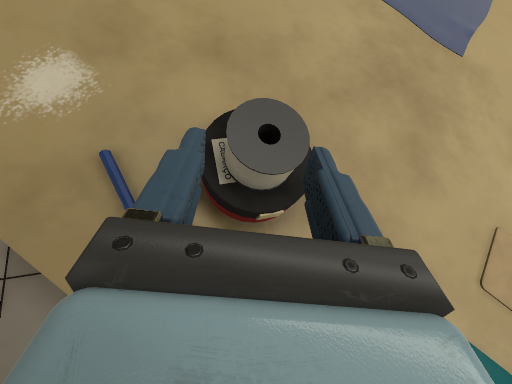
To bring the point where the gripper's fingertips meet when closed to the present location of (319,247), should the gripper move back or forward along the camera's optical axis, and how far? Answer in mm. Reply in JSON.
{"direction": "back", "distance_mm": 83}

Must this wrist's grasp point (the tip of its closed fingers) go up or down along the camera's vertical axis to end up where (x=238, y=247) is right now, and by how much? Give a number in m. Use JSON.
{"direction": "down", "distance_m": 0.038}

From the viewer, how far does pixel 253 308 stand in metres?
0.052

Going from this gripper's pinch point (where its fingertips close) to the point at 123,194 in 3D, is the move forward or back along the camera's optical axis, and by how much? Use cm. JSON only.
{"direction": "forward", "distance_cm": 8.8}

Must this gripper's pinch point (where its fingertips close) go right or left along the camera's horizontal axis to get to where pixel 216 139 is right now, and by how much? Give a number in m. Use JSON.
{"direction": "left", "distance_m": 0.040}

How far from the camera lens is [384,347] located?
4.9cm

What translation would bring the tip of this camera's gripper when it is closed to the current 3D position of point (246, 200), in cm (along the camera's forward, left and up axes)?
(7.1, 1.0, -3.1)

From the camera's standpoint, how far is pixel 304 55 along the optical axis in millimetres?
361

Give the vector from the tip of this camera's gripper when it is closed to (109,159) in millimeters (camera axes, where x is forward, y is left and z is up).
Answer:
(97, 156, 12)

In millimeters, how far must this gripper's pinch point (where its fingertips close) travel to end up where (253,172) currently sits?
40

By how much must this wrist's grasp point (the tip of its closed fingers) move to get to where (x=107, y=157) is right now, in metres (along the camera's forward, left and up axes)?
(0.097, 0.158, 0.014)

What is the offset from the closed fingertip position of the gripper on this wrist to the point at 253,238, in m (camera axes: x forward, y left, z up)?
(-0.085, 0.001, -0.036)

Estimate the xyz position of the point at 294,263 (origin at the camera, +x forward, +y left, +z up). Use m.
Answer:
(0.063, -0.010, -0.019)

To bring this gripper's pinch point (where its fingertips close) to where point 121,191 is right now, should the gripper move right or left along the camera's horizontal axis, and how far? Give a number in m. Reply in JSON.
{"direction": "left", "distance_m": 0.139}

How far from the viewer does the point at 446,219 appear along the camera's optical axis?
0.321 meters

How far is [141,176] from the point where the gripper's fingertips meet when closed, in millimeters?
168

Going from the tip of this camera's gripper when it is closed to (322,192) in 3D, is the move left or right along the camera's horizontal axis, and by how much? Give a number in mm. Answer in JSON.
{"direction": "right", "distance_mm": 32}

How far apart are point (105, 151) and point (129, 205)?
0.219ft
